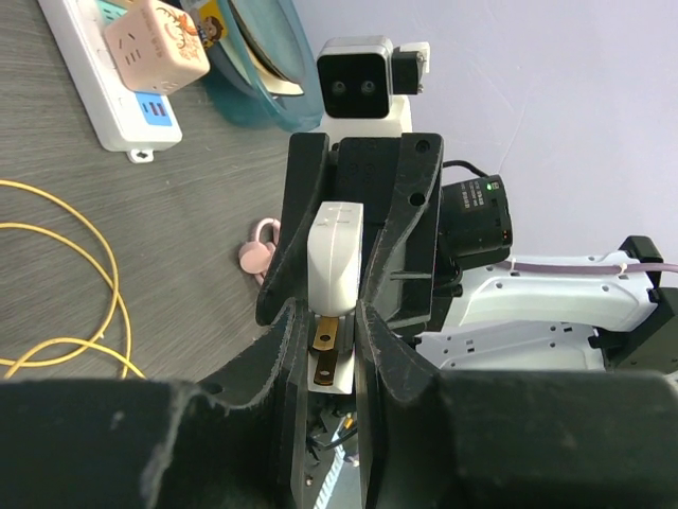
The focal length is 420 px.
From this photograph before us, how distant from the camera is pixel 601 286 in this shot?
0.358 meters

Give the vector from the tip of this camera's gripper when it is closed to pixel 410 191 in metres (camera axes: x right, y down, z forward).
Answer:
(0.039, -0.051, 0.063)

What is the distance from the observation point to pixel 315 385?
0.130 m

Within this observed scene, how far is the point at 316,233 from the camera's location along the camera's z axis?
136mm

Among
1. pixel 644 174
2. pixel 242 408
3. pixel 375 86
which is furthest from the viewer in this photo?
pixel 644 174

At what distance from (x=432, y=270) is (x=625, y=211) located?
615mm

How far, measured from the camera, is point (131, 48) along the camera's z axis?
13.59 inches

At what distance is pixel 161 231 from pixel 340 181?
22.8cm

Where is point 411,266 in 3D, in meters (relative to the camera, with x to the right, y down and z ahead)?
(0.039, 0.005, 0.225)

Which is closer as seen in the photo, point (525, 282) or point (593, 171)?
point (525, 282)

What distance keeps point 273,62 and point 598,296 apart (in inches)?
19.14

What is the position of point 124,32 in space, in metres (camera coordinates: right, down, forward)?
(-0.180, -0.187, 0.343)

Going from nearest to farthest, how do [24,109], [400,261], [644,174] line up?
1. [400,261]
2. [24,109]
3. [644,174]

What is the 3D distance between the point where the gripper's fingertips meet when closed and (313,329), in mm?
17

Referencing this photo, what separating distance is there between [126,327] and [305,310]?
258mm

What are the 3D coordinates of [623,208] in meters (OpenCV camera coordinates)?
(0.463, -0.079, 0.672)

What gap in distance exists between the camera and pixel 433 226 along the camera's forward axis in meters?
0.226

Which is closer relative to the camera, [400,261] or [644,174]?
[400,261]

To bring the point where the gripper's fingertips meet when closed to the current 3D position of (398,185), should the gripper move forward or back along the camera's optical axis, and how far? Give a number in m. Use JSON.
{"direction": "forward", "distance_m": 0.066}

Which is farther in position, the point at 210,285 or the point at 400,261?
the point at 210,285

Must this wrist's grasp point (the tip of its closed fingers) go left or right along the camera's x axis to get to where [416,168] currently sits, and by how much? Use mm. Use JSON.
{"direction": "right", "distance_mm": 44}

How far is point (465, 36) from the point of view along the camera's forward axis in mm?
667

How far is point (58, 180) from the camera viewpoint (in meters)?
0.313

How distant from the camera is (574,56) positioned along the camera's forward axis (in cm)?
63.2

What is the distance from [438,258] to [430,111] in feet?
1.534

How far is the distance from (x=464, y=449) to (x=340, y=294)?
0.337ft

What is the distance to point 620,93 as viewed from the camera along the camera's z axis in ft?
2.062
